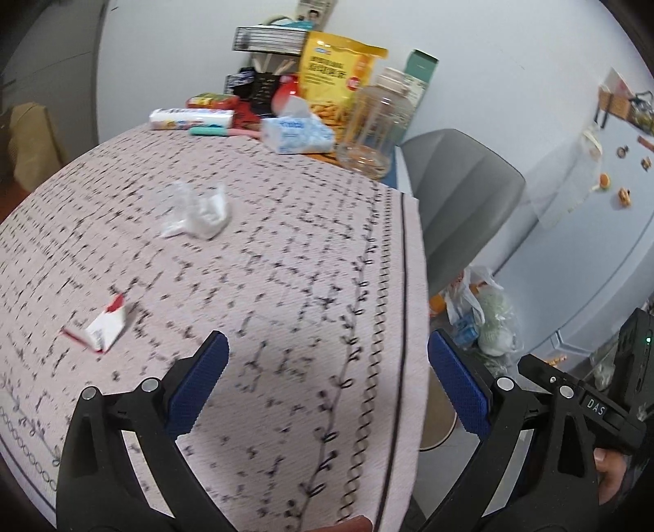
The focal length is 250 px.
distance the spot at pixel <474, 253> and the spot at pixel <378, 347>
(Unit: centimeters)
48.2 cm.
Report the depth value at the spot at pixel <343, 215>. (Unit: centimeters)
36.2 cm.
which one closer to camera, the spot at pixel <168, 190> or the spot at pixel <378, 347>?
The spot at pixel <378, 347>.
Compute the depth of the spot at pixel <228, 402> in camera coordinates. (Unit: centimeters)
15.4 cm.
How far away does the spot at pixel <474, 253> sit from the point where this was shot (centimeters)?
56.3 cm.
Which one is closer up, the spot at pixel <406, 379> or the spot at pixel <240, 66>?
The spot at pixel <406, 379>.
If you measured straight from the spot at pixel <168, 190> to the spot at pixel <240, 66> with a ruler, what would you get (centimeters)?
82.1 cm.
